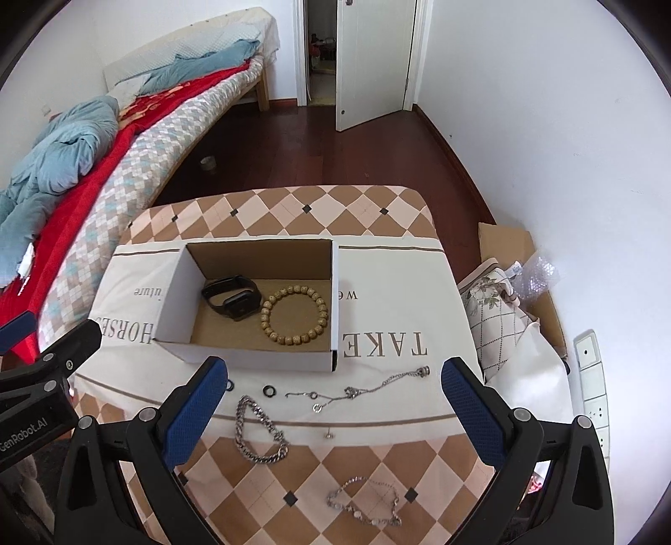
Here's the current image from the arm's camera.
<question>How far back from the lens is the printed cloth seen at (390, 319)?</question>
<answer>29.8 cm.</answer>
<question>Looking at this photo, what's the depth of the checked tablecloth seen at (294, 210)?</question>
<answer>39.1 cm.</answer>
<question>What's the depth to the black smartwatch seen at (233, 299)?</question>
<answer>26.9 cm.</answer>
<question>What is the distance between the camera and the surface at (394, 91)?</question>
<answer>151.0 cm.</answer>
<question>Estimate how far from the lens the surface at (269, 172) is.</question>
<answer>120.8 cm.</answer>
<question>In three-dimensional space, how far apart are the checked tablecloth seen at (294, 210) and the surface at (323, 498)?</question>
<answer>38.7 cm.</answer>
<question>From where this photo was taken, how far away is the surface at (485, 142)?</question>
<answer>90.6 cm.</answer>
